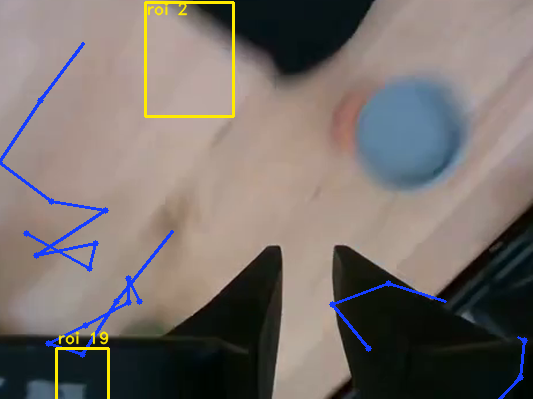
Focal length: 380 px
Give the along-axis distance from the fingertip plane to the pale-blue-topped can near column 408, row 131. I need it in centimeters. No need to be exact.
12 cm
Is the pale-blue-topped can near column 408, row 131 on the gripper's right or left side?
Right
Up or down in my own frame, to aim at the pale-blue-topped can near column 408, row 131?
Up
